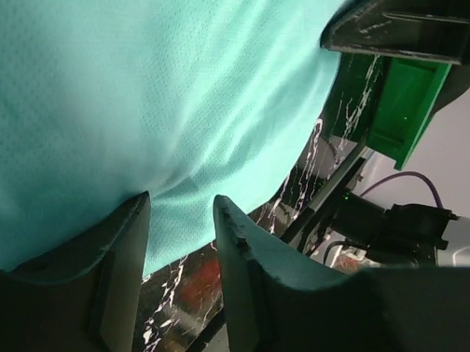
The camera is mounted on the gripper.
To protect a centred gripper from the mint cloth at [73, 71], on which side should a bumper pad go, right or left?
left
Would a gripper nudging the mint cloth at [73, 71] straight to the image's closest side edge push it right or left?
left
